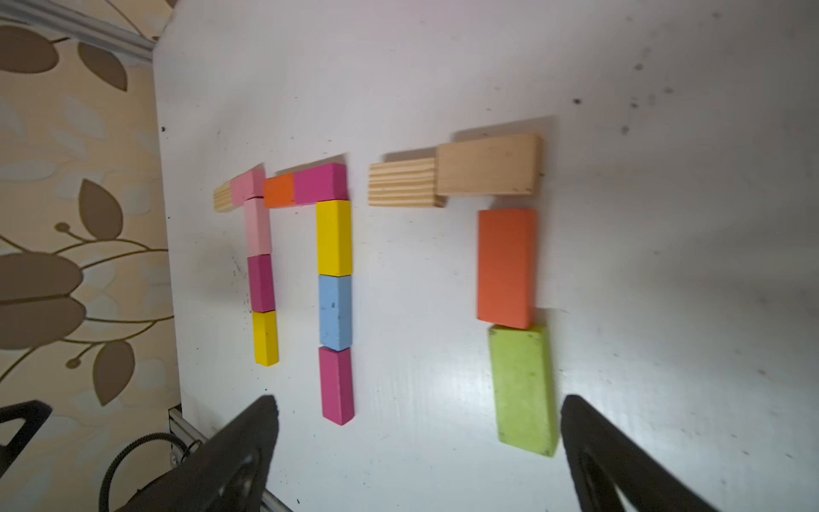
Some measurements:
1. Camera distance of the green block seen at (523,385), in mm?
155 mm.
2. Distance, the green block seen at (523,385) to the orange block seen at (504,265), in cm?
6.1 cm.
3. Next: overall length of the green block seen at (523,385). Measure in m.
0.063 m.
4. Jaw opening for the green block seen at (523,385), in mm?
33 mm.
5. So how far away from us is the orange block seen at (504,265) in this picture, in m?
0.157 m.
